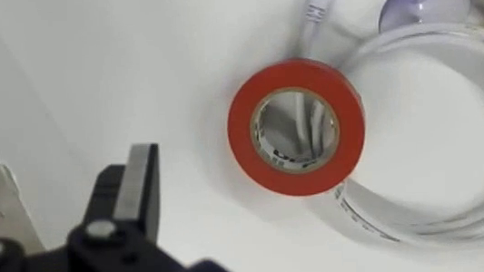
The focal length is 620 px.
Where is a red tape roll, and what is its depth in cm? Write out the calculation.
Location: (295, 176)
Edges: (229, 145), (363, 112)
Apparent size = sqrt((363 - 229)**2 + (145 - 112)**2) = 138 px
Physical size ~ 6.5 cm
Distance = focal length * physical size / apparent size = 620 * 6.5 / 138 = 29.2 cm
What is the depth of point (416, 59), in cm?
31.9
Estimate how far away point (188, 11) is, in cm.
31.4
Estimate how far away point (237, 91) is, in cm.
30.1
